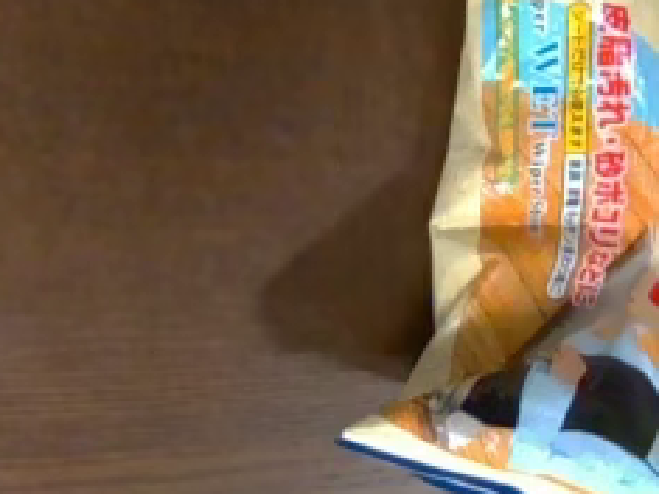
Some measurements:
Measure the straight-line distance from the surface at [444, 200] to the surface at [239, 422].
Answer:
0.086 m
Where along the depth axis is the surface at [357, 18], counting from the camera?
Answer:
0.238 m
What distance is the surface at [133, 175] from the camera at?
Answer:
0.238 m
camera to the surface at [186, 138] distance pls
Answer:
0.238 m
